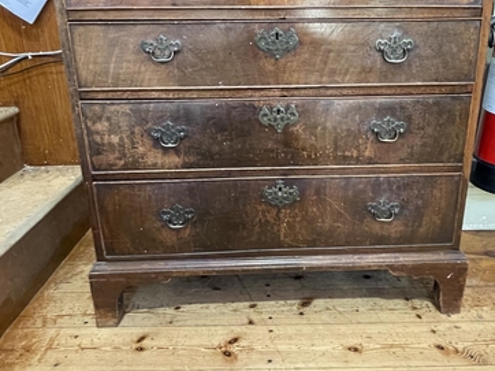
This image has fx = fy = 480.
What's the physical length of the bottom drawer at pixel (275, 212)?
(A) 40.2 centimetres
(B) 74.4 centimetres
(B) 74.4 centimetres
